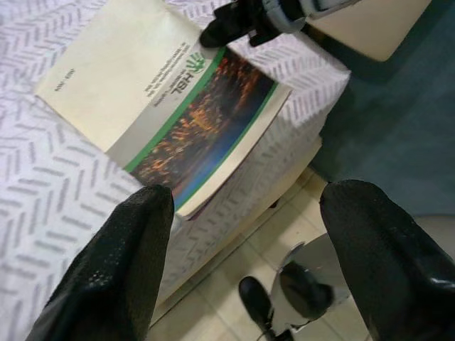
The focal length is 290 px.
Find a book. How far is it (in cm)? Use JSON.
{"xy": [178, 110], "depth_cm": 36.5}
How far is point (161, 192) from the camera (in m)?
0.09
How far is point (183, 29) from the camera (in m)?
0.36
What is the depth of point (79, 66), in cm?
39.5
